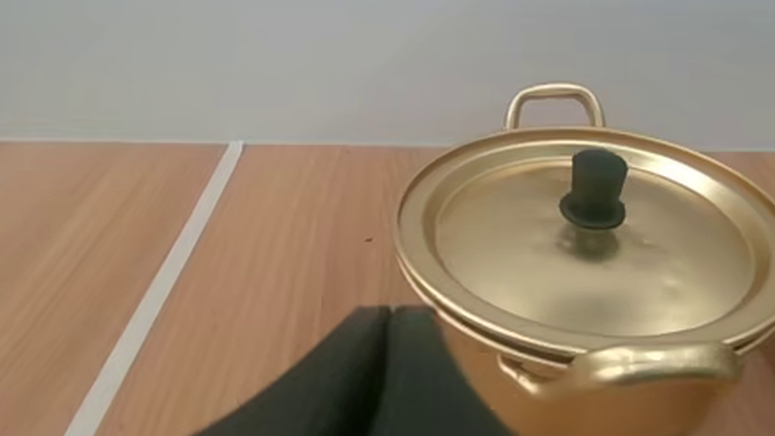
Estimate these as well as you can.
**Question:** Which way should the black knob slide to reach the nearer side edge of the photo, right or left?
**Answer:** right

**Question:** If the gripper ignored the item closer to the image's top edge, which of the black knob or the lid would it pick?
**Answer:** the lid

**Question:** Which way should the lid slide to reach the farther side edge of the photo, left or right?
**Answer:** left

